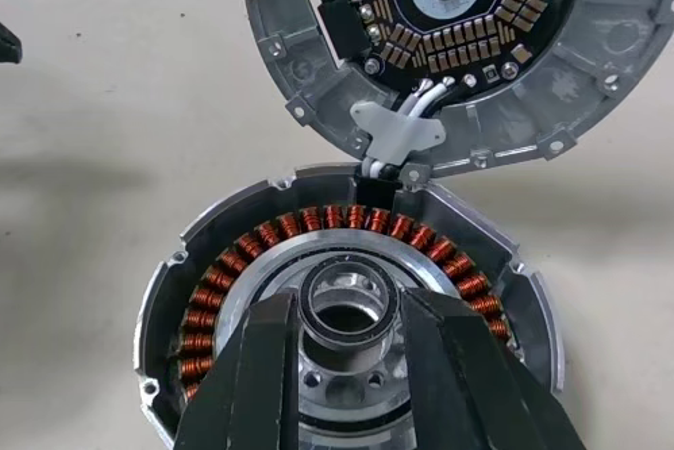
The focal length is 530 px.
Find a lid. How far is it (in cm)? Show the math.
Pixel: (457, 49)
Edges: (262, 55), (658, 55)
Apparent size = 658 - 262 = 396 px
Actual size ≈ 8.4 cm
Distance from the camera = focal length * actual size / apparent size = 530 * 8.4 / 396 = 11.2 cm
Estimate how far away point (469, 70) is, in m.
0.121
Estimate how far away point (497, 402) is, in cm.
6.7
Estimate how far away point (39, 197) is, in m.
0.176
